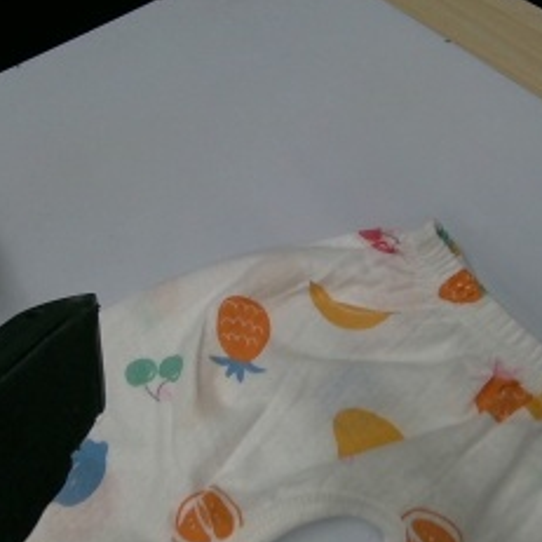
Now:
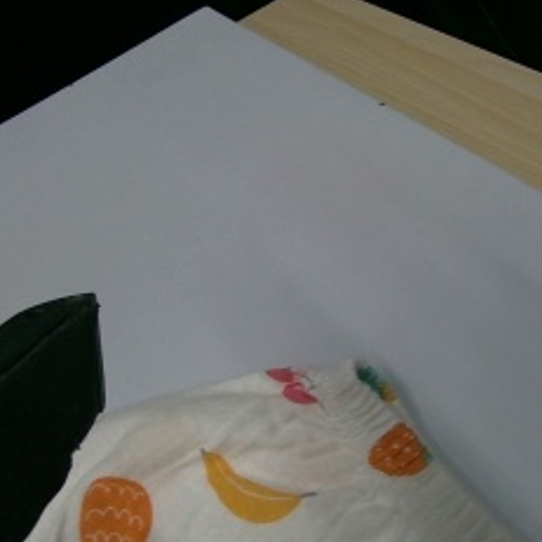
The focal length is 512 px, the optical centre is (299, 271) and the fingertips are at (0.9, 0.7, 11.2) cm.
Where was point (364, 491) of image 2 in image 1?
[435, 312]
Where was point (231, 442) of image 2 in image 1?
[334, 276]
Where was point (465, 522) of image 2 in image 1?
[508, 332]
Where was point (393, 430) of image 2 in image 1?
[457, 273]
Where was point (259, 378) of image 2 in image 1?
[352, 238]
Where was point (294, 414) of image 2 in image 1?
[382, 260]
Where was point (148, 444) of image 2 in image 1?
[269, 274]
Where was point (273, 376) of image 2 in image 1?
[364, 236]
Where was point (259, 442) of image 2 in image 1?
[355, 278]
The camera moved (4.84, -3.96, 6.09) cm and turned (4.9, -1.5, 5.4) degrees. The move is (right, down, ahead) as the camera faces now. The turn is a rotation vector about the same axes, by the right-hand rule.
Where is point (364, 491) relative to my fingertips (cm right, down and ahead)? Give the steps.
Match in image 1: (435, 312)
Lens distortion: small
With the camera's turn undone = (435, 312) rotated by (-4.9, 1.5, -5.4) degrees = (456, 343)
Parallax in y = 343 − 491 = -148 px
Pixels from centre = 343 − 271 = 72 px
Depth = (focal length × move down − pixels from centre × move ahead) ÷ parallax = (512 × (-3.96) − 72 × 6.09) ÷ (-148) = (-2027.52 − 438.48) ÷ (-148) = -2466 ÷ (-148) = 16.7 cm
Right of the camera = (x − centre x) × depth ÷ focal length = (364 − 299) × 16.7 ÷ 512 = 2.1 cm
Down from the camera = (y − centre y) × depth ÷ focal length = (491 − 271) × 16.7 ÷ 512 = 7.2 cm
Offset = (right, down, depth) − fingertips = (2.1, 7.2, 16.7) − (0.9, 0.7, 11.2) = (1.2, 6.5, 5.5) cm
Between the fingers? no
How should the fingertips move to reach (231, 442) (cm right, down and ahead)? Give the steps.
Match in image 1: (334, 276)
Lens distortion: small
With the camera's turn undone = (334, 276) rotated by (-4.9, 1.5, -5.4) degrees = (350, 316)
Parallax in y = 316 − 442 = -126 px
Pixels from centre = 316 − 271 = 45 px
Depth = (focal length × move down − pixels from centre × move ahead) ÷ parallax = (512 × (-3.96) − 45 × 6.09) ÷ (-126) = (-2027.52 − 274.05) ÷ (-126) = -2301.57 ÷ (-126) = 18.3 cm
Right of the camera = (x − centre x) × depth ÷ focal length = (231 − 299) × 18.3 ÷ 512 = -2.4 cm
Down from the camera = (y − centre y) × depth ÷ focal length = (442 − 271) × 18.3 ÷ 512 = 6.1 cm
Offset = (right, down, depth) − fingertips = (-2.4, 6.1, 18.3) − (0.9, 0.7, 11.2) = (-3.3, 5.4, 7.1) cm
Between the fingers? no
